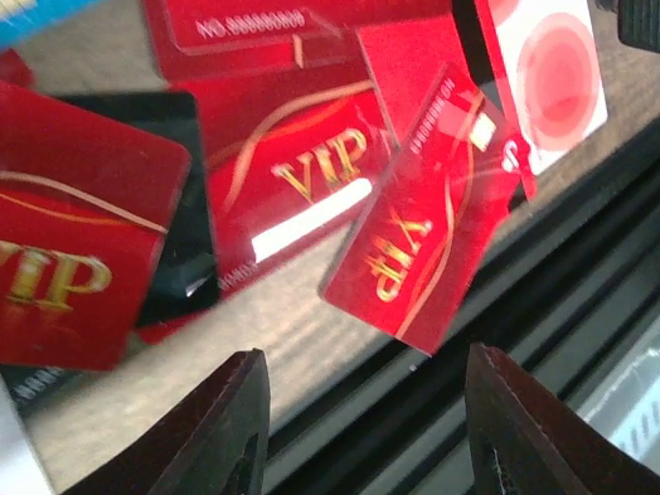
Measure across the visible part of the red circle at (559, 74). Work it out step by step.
Physical span ≈ 5.2 cm
Edges: (559, 13), (559, 150)
Span in the image = 150 - 13 = 137 px
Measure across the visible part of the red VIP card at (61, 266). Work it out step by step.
Physical span ≈ 5.5 cm
Edges: (55, 365), (73, 108)
Span in the image = sqrt((73 - 55)^2 + (365 - 108)^2) = 258 px
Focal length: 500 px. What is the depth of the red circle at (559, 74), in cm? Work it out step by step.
Depth = focal length * physical span / span in the image = 500 * 5.2 / 137 = 19.0 cm
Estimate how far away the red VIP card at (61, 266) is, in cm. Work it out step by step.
Depth = focal length * physical span / span in the image = 500 * 5.5 / 258 = 10.7 cm
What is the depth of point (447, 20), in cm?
15.5
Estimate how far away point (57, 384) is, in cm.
10.7
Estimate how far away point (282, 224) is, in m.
0.133
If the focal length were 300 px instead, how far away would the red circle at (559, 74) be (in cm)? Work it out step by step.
Depth = focal length * physical span / span in the image = 300 * 5.2 / 137 = 11.4 cm
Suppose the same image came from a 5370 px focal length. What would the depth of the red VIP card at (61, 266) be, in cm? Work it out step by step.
Depth = focal length * physical span / span in the image = 5370 * 5.5 / 258 = 114.5 cm
